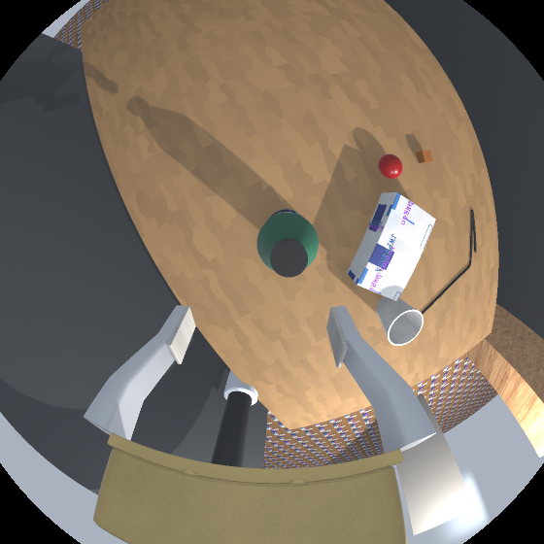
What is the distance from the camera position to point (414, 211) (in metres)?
0.259

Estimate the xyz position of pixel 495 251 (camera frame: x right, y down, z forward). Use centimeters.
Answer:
(59.2, -5.5, 31.2)

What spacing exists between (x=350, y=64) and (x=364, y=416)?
2.477 metres

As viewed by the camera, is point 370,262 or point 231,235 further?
point 231,235

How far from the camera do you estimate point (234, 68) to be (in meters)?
0.239

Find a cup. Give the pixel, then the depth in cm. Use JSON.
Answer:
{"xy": [403, 324], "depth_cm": 34.0}

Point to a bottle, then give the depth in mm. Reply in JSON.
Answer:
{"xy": [288, 251], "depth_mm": 160}

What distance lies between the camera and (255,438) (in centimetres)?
51.4

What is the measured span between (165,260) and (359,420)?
2.332 metres

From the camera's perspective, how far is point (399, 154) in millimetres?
278

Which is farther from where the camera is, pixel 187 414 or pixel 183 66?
pixel 187 414

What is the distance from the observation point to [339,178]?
0.305 meters

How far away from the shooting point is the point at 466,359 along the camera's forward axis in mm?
1363

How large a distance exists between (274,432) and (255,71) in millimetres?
2588

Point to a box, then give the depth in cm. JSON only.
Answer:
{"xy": [391, 246], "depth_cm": 28.0}

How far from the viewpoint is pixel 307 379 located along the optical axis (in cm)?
45.4

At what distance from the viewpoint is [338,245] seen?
0.343m

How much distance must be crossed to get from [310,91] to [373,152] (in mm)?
151

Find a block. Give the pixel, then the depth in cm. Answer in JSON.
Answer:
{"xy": [424, 156], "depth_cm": 25.5}

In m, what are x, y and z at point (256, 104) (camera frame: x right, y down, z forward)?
(-0.025, -0.282, 0.267)

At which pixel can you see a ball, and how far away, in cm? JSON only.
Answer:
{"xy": [390, 166], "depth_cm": 25.5}

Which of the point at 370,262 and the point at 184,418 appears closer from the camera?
the point at 370,262
